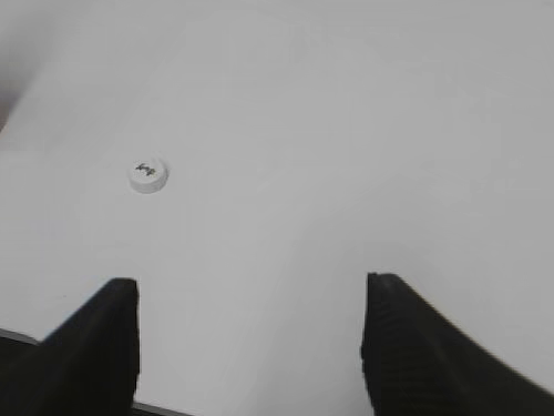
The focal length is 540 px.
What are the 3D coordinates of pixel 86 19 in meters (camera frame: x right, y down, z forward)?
(-0.196, -0.195, 0.557)

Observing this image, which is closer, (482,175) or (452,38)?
(482,175)

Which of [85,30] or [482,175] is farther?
[85,30]

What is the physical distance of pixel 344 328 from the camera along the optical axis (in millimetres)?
367

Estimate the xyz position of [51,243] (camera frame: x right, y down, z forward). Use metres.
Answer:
(-0.165, 0.026, 0.396)

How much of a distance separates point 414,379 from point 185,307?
0.29m

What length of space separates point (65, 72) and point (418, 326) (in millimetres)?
493

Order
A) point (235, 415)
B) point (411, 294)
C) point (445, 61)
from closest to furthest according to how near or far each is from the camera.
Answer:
point (411, 294)
point (235, 415)
point (445, 61)

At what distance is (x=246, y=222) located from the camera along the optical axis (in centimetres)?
41.5

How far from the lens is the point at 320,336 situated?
36.3cm

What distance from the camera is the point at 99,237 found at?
1.313ft

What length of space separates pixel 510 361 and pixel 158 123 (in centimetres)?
32.7

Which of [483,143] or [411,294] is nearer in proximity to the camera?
[411,294]

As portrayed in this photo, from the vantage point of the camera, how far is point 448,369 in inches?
3.22

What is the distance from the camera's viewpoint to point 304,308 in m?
0.38

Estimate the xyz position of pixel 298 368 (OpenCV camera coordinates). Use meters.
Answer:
(0.014, 0.102, 0.349)

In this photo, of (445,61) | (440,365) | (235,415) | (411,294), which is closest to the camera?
(440,365)

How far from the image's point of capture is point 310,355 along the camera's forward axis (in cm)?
35.5

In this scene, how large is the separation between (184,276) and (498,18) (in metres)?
0.44

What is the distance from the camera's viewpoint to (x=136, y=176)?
0.42 meters

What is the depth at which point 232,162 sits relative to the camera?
0.45 m

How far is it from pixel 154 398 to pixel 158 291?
0.07 m

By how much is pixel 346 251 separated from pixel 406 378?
31.0 centimetres
